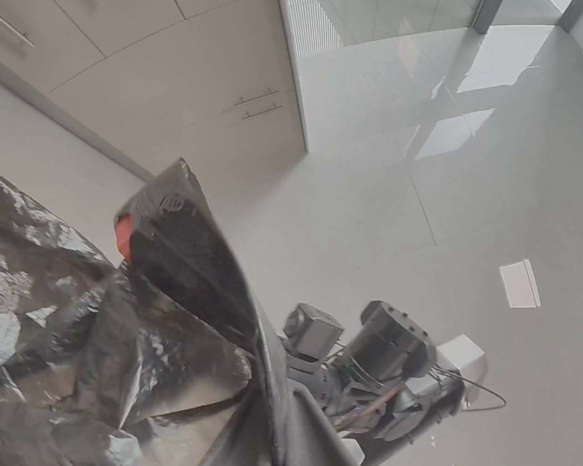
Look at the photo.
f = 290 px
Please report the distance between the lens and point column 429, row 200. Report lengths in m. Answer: 1.178 m
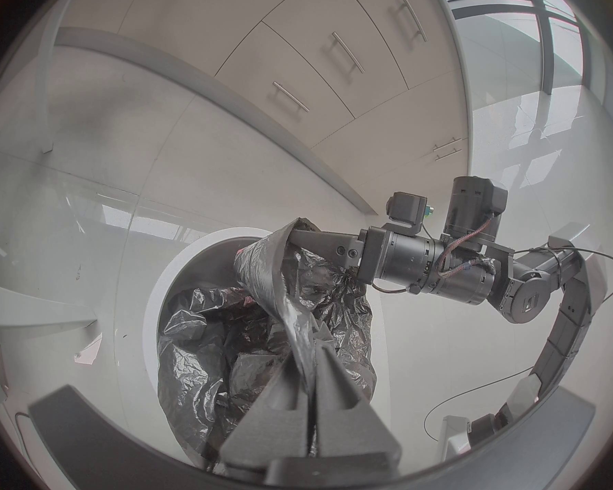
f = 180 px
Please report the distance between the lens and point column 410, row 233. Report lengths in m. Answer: 0.162 m
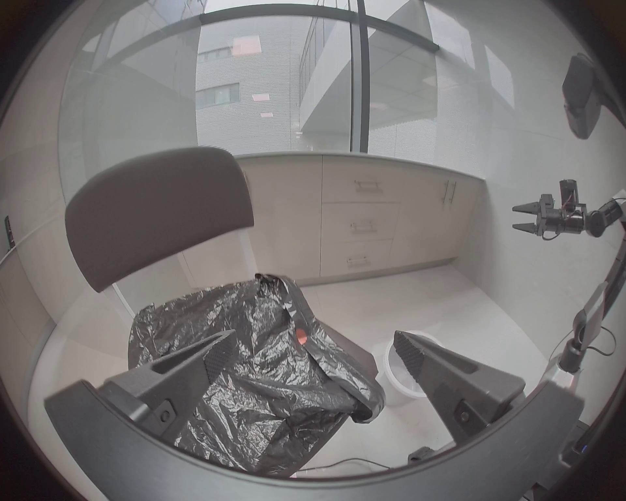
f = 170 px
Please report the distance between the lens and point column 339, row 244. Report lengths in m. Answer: 0.915 m
